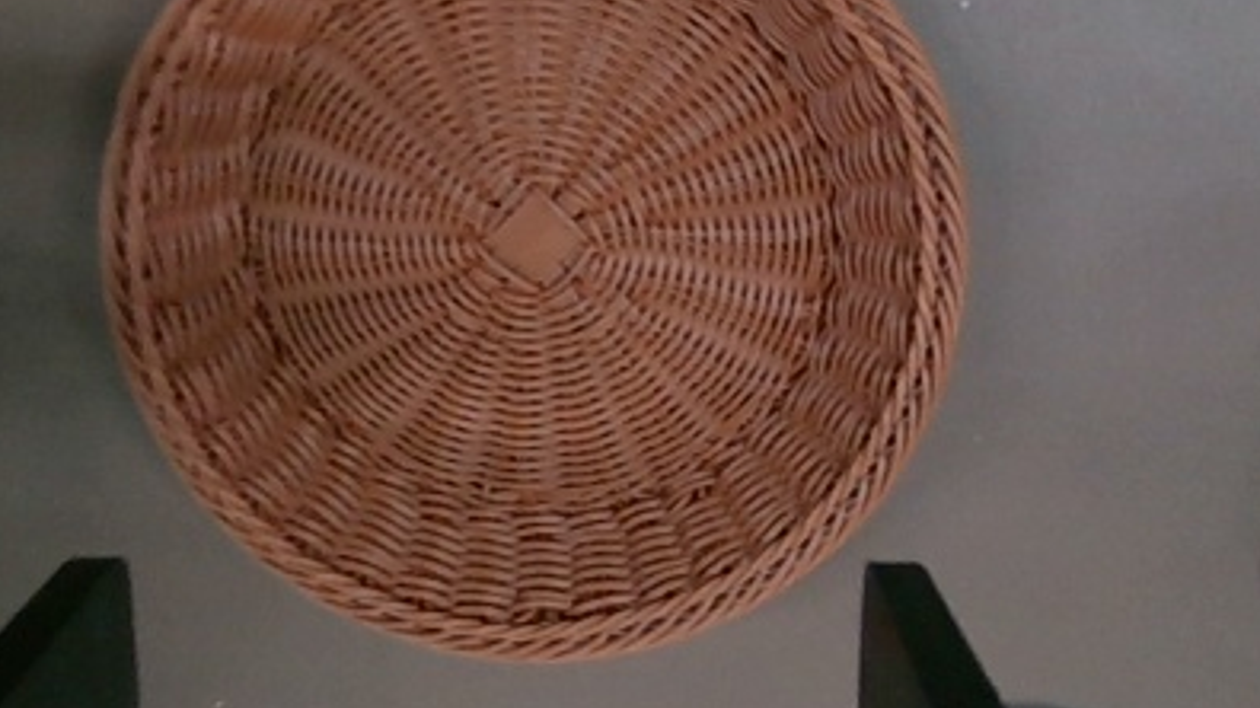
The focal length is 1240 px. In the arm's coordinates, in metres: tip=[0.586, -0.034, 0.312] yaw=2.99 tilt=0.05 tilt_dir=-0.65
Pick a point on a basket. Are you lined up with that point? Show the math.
Basket: at (537, 205)
Going straight down, the gripper lands at: (599, 210)
Error right in the picture ≈ -0.024 m
Error up in the picture ≈ 0.002 m
Picture right, in the arm's axes = (cos(yaw), sin(yaw)) = (cos(2.99), sin(2.99)) = (-0.989, 0.151)
Picture up, in the arm's axes = (-sin(yaw), cos(yaw)) = (-0.151, -0.989)
Move = error right × picture right + error up × picture up = -0.024 × (-0.989, 0.151) + 0.002 × (-0.151, -0.989) = (0.023, -0.006) m
Goal = tip + move = (0.586, -0.034) + (0.023, -0.006) = (0.609, -0.040) m
Distance to move = √(0.023² + (-0.006)²) = 0.024 m
Lined up (within 0.02 m)? 0.024 ≥ 0.02, so no
